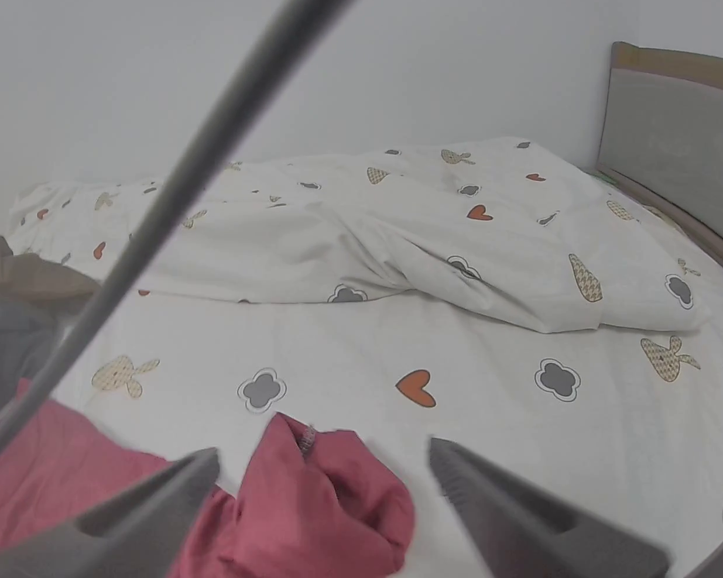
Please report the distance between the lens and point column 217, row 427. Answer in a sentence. It's about 23.3 centimeters away.
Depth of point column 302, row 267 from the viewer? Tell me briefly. Maybe 37.3 centimeters.
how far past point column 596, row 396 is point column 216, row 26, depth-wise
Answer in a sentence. I'd say 34.1 centimeters.
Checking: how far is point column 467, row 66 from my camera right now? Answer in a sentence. I'd estimate 67.8 centimeters.
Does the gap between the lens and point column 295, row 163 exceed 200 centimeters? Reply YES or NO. NO
